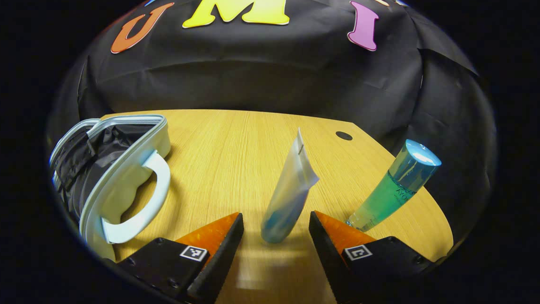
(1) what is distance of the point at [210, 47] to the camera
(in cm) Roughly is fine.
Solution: Close to 34 cm.
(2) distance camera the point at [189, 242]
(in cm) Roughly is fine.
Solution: It's 8 cm away.
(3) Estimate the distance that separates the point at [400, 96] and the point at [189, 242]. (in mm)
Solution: Around 867 mm, point to point.
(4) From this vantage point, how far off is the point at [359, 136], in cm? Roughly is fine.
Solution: 43 cm or so.
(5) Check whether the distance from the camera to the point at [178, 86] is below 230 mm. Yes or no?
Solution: no
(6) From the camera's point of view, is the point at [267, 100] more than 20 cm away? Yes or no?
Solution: yes
